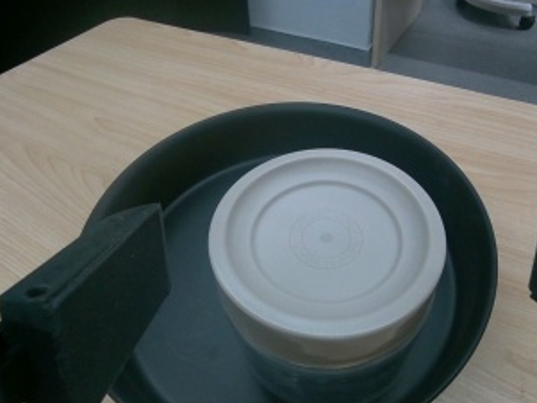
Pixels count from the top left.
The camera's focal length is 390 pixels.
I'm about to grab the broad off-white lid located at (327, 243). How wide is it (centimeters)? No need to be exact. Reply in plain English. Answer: The broad off-white lid located at (327, 243) measures 7 centimeters across.
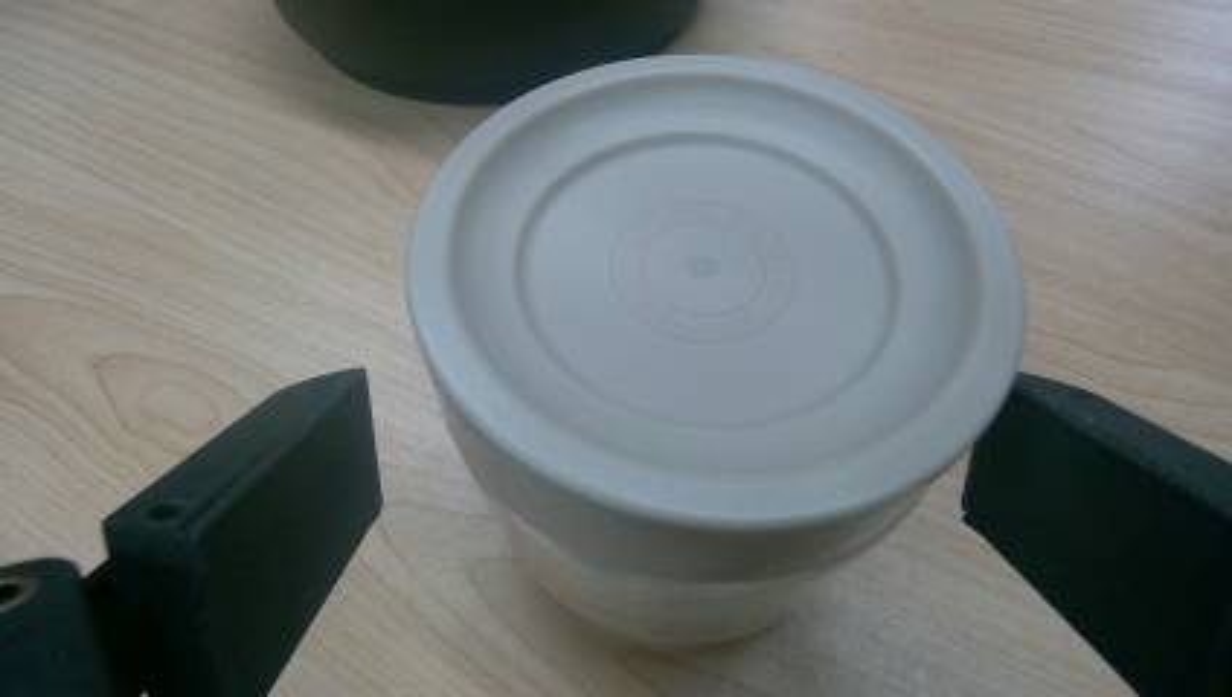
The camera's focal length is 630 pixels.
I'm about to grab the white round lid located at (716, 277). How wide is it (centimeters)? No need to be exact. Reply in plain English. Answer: The white round lid located at (716, 277) measures 8 centimeters across.
